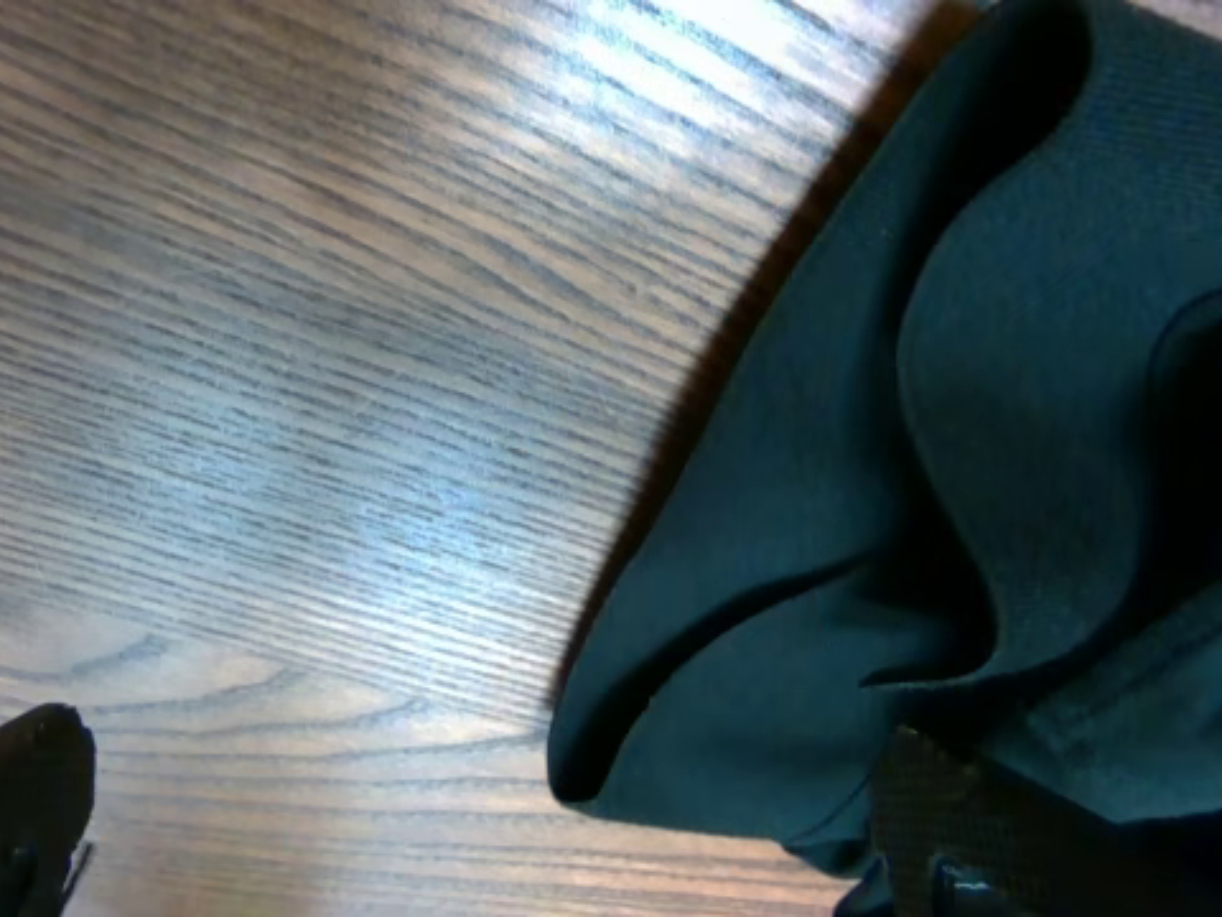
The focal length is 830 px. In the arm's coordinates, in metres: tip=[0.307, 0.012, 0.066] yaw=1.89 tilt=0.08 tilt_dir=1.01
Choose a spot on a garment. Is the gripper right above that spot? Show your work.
Garment: pixel (971, 548)
Spot straight below the gripper: (466, 442)
Offset right in the picture ≈ 0.101 m
Offset up in the picture ≈ -0.020 m
Picture right, in the arm's axes = (cos(yaw), sin(yaw)) = (cos(1.89), sin(1.89)) = (-0.314, 0.949)
Picture up, in the arm's axes = (-sin(yaw), cos(yaw)) = (-0.949, -0.314)
Move = offset right · picture right + offset up · picture up = 0.101 · (-0.314, 0.949) + (-0.020) · (-0.949, -0.314) = (-0.013, 0.102) m
New position = tip + move = (0.307, 0.012) + (-0.013, 0.102) = (0.294, 0.114) m
Distance to move = √((-0.013)² + 0.102²) = 0.103 m
Lined up (within 0.02 m)? 0.103 ≥ 0.02, so no
